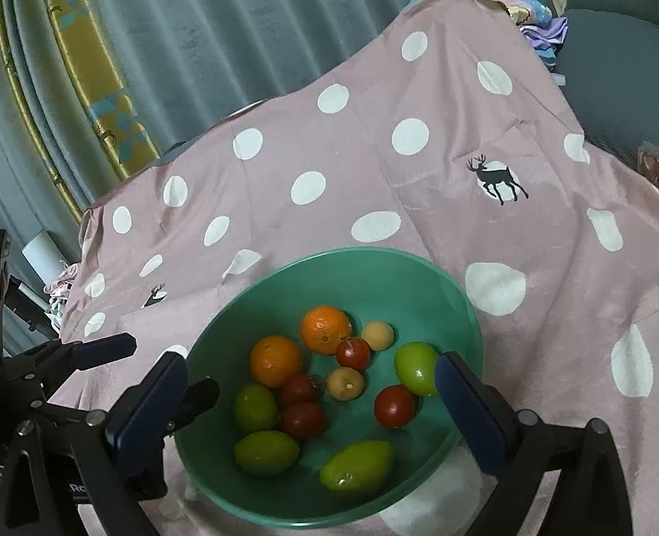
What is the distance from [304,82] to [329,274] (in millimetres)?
898

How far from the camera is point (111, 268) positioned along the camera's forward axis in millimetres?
619

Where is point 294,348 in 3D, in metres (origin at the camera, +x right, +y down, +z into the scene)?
(-0.029, 0.068, 0.242)

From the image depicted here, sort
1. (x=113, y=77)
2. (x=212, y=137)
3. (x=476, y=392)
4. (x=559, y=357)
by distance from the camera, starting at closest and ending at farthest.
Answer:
(x=476, y=392)
(x=559, y=357)
(x=212, y=137)
(x=113, y=77)

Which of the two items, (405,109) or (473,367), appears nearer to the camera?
(473,367)

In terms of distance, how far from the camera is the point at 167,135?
34.61 inches

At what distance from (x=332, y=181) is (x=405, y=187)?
0.452 feet

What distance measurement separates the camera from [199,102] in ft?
2.810

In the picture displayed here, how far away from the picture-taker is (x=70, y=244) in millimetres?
1009

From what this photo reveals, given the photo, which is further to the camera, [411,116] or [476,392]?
[411,116]

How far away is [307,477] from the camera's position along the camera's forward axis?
17.0 cm

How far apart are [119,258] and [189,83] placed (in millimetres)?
652

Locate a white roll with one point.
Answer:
[39,249]

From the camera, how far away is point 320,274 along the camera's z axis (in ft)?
0.836

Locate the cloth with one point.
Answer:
[410,99]

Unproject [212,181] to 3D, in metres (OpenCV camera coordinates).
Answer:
(-0.252, -0.189, 0.588)

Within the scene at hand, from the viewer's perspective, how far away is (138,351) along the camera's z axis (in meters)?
0.361

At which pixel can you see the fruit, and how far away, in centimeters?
(276,360), 23.1 centimeters

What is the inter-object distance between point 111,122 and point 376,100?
0.972 m

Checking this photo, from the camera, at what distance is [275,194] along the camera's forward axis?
0.542 m
